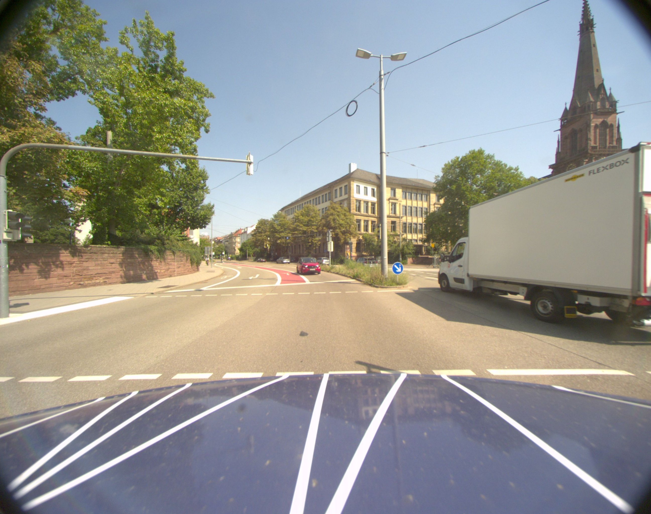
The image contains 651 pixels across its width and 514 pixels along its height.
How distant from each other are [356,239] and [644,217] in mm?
49517

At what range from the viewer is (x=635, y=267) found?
3595 millimetres

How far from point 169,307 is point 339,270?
14.0m

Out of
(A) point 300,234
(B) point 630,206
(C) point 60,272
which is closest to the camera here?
(B) point 630,206

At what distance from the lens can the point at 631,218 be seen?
12.0 ft

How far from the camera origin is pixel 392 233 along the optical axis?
2208 inches

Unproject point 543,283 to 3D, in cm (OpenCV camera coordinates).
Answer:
(484, 54, 511)

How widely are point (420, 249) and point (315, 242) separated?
28.1 metres

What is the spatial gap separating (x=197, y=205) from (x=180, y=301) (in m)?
23.4

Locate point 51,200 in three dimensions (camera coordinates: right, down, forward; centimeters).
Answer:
(-1253, -271, 1043)

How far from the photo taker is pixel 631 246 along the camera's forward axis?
365 centimetres

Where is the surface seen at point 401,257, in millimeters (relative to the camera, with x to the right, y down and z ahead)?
(14246, -388, 43494)

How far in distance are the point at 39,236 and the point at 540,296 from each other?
736 inches

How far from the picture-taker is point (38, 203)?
10357 mm

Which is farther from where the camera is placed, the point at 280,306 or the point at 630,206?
the point at 280,306

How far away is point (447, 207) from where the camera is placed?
43.1m

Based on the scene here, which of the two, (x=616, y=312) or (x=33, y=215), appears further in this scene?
(x=33, y=215)

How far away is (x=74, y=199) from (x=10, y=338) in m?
8.07

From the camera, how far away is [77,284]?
39.6ft

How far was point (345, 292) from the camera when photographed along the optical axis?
36.1 ft

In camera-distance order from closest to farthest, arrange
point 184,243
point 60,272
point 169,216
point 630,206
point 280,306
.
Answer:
point 630,206 < point 280,306 < point 60,272 < point 184,243 < point 169,216

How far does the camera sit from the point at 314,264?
20.5 m

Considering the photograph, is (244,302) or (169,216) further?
(169,216)
